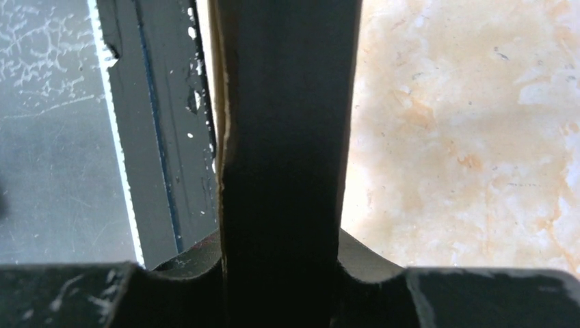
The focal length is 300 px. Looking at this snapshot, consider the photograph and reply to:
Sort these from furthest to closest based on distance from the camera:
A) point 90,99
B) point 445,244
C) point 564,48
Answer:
point 90,99 > point 445,244 > point 564,48

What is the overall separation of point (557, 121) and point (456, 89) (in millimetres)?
62

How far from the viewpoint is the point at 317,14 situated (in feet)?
0.189

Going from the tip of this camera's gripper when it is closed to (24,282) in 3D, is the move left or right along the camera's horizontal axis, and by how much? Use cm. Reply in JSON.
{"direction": "left", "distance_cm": 2.5}

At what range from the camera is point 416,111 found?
214mm

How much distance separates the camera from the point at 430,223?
222 mm

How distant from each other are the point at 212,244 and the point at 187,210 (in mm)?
231

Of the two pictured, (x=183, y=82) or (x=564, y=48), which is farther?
(x=183, y=82)

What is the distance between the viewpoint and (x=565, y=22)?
17.7cm

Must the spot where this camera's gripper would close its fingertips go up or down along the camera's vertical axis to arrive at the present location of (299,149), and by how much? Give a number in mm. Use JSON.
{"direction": "up", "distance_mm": 24}

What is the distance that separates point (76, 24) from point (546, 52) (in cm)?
42.2

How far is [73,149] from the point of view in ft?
1.149

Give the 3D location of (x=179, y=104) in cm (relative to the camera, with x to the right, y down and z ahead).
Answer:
(-10.9, -6.1, 29.0)

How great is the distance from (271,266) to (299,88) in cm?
4.3

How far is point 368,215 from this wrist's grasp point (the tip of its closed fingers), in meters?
0.114

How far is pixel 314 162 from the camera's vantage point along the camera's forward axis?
66mm

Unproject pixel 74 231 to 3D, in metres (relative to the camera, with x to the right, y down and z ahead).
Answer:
(-0.277, 0.085, 0.375)

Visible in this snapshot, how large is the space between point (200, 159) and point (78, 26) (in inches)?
8.02

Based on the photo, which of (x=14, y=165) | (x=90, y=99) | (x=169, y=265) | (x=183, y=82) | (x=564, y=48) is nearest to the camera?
(x=169, y=265)

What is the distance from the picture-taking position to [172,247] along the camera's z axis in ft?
1.038

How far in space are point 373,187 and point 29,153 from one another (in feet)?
1.420

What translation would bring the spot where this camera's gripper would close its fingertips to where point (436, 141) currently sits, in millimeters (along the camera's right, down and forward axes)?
(109, -38, 63)

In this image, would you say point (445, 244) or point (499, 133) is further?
point (445, 244)

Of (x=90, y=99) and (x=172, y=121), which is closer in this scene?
(x=172, y=121)

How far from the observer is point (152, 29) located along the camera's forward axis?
286 mm

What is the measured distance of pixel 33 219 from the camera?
40.0 cm

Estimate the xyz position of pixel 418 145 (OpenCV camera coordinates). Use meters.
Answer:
(0.094, -0.015, 0.217)
